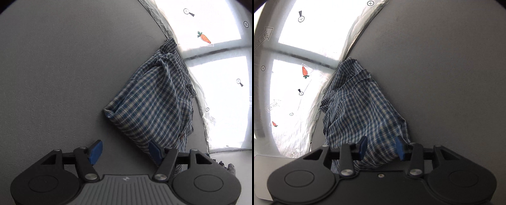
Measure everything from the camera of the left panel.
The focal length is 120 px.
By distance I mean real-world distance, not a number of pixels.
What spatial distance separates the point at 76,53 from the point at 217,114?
2.597 feet

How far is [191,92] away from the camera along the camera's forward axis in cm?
37.6

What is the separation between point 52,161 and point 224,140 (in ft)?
3.39

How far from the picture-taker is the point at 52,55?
126 mm

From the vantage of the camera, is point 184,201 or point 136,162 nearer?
point 184,201

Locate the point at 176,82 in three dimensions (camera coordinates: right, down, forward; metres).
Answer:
(0.135, -0.085, 0.288)

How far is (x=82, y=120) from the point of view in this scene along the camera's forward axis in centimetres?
15.4

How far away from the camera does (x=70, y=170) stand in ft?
0.42

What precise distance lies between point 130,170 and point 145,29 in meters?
0.39

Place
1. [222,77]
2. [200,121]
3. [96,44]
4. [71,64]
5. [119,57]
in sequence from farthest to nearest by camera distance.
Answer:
[200,121]
[222,77]
[119,57]
[96,44]
[71,64]

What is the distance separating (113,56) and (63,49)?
9.7cm

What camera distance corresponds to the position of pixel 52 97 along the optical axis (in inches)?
4.98

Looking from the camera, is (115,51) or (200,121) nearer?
(115,51)

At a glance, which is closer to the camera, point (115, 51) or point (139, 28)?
point (115, 51)

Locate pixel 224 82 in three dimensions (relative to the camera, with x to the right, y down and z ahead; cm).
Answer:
(49.5, -15.8, 42.2)

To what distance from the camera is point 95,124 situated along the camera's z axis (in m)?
0.17

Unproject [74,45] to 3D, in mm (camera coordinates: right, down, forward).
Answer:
(-80, -107, 149)

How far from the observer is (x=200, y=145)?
0.60 m

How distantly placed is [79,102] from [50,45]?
0.322 feet

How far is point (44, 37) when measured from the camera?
0.373ft

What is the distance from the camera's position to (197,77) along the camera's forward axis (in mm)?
504

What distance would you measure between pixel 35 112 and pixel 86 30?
0.532ft

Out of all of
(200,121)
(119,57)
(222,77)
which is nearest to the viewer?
(119,57)
